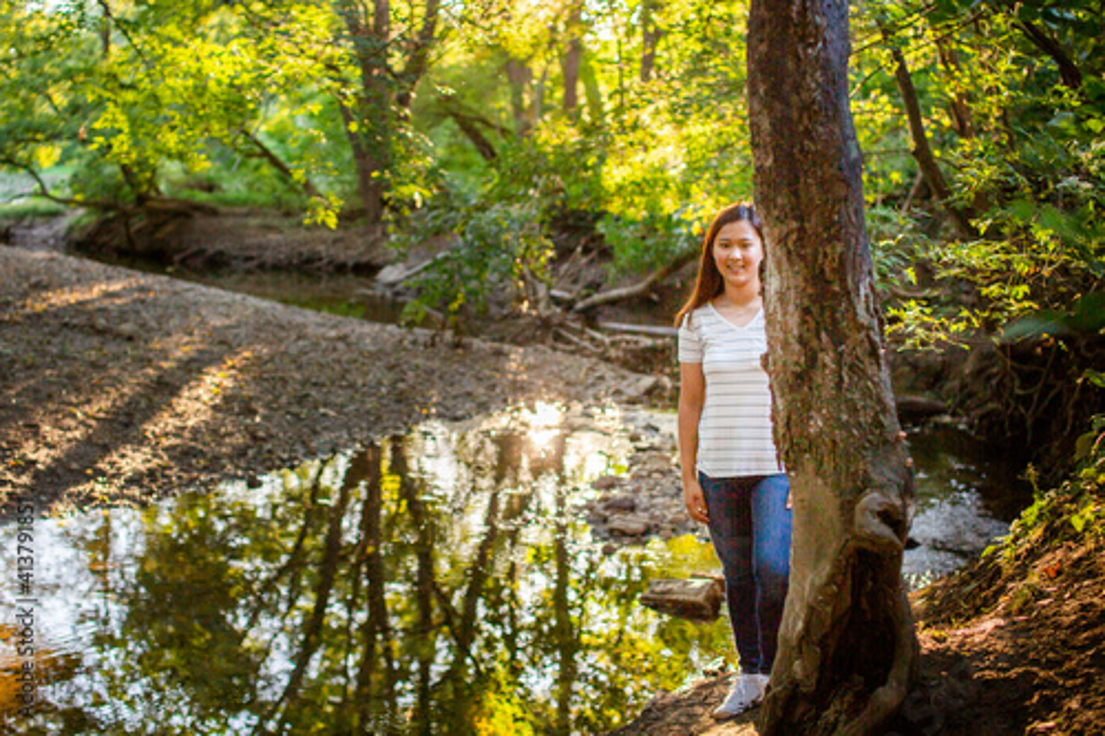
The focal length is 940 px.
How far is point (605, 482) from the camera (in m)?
7.896
